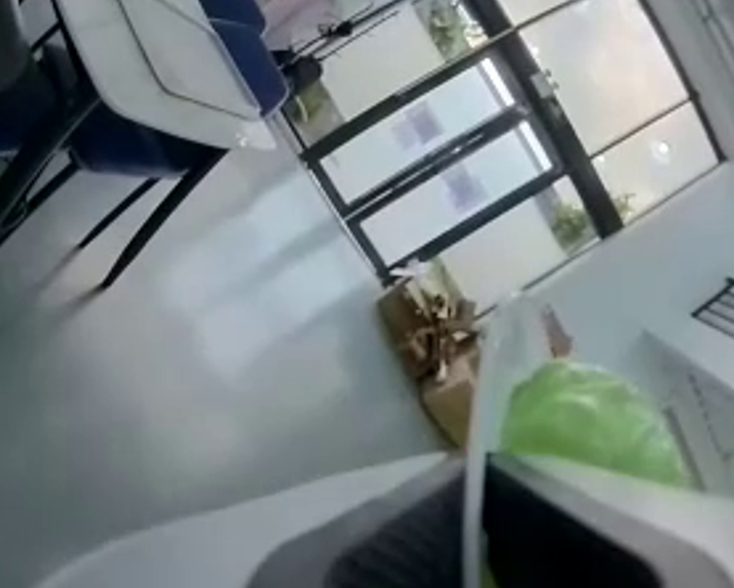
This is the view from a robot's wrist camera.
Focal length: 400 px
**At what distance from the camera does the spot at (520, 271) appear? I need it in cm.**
448.7 cm.

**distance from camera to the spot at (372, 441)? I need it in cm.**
342.8 cm.

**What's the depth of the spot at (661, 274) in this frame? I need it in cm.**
392.7 cm.

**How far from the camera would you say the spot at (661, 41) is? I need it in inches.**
135.4 in.

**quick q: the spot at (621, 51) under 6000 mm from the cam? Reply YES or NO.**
YES.

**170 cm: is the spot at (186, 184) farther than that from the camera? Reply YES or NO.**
NO.

